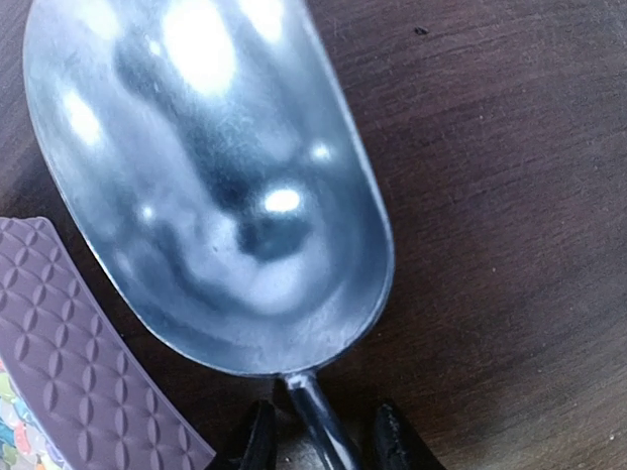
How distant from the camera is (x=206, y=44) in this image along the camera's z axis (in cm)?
9.3

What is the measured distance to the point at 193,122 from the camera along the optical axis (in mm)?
96

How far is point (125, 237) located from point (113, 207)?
0.01 meters

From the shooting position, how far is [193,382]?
0.11 m

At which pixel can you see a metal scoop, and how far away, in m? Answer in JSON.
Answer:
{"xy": [212, 184], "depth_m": 0.096}

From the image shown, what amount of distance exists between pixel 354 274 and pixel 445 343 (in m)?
0.03

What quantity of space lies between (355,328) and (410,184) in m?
0.04

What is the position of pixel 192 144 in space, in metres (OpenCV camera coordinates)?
(-0.037, -0.027, 0.097)

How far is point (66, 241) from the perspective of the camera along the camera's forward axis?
11.8cm

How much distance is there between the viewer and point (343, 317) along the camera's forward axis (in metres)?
0.09

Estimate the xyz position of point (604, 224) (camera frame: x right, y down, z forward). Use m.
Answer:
(0.089, -0.003, 0.078)

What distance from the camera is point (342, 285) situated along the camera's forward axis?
0.09 meters

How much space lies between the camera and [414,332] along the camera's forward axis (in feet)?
0.30

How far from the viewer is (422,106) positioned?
0.09m

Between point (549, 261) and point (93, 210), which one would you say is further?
point (93, 210)

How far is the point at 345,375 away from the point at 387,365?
1.3 centimetres
